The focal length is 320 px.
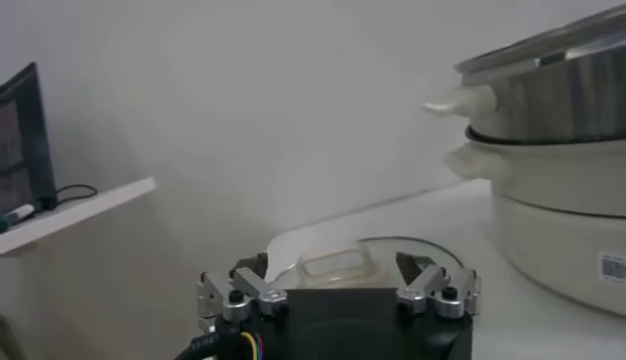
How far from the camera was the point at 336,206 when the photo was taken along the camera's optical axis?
67.6cm

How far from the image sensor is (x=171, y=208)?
737 mm

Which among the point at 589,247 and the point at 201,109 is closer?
the point at 589,247

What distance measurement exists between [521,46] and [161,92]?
64.8cm

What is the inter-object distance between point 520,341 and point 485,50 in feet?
1.579

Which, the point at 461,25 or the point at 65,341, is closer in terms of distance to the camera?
the point at 461,25

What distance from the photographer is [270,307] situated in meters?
0.151

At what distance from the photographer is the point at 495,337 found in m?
0.270

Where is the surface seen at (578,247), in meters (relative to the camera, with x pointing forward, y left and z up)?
(0.248, -0.205, -0.050)

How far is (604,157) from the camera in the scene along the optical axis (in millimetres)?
211

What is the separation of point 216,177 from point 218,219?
9.8 centimetres

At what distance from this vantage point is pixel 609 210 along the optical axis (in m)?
0.223

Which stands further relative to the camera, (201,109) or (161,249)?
(161,249)

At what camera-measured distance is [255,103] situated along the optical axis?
2.105ft

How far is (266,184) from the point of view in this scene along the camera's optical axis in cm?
68.5

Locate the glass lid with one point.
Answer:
[337, 262]

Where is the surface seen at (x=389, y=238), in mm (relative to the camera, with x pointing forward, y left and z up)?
(503, -115, -86)

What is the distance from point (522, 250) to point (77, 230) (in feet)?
3.071
